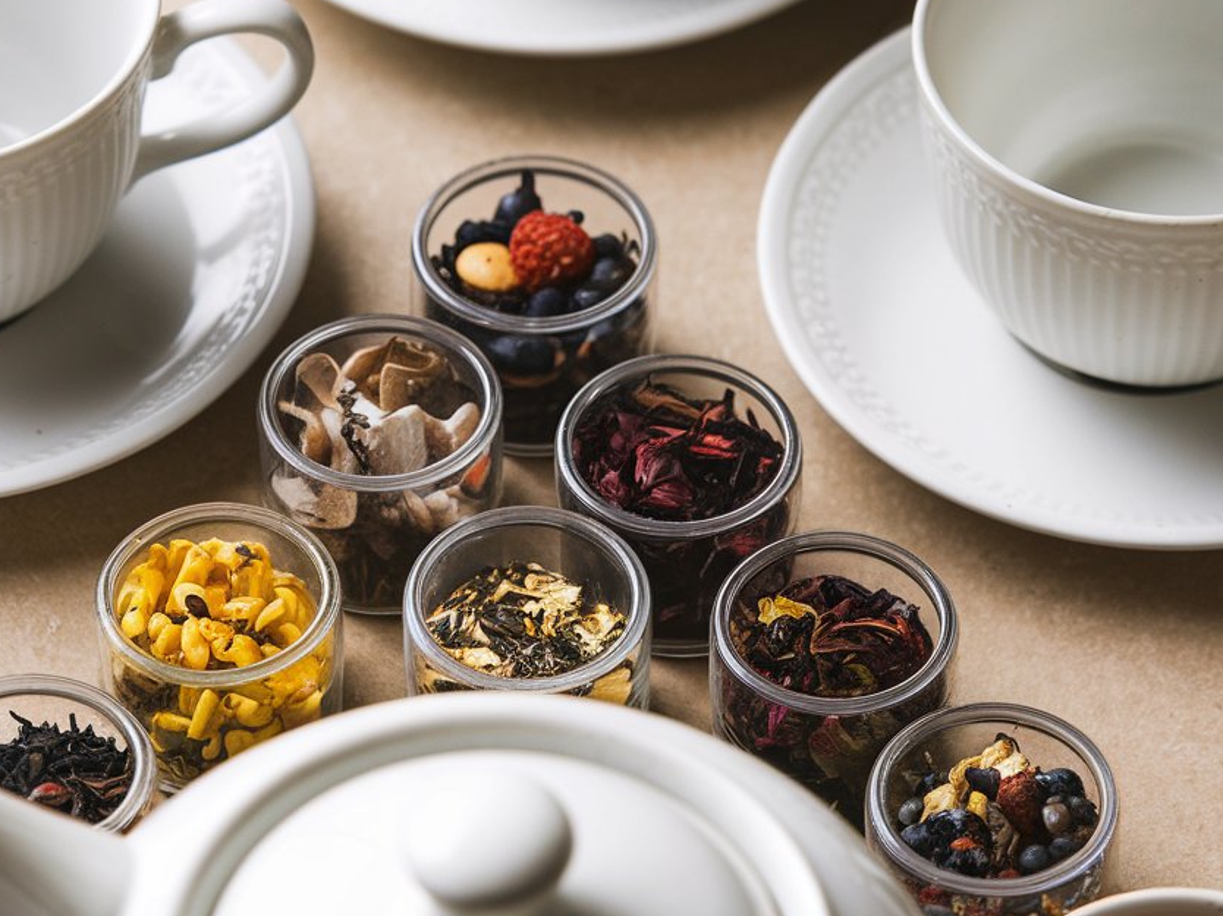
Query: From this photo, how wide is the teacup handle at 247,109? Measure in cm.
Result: 3.1
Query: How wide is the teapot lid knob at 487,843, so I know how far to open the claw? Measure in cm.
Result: 2.4
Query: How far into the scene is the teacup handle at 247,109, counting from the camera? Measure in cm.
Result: 67.6
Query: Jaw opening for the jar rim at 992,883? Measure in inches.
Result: 1.8
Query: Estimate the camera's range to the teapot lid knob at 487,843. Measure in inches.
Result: 18.2
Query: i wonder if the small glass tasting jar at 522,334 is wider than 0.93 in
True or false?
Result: true
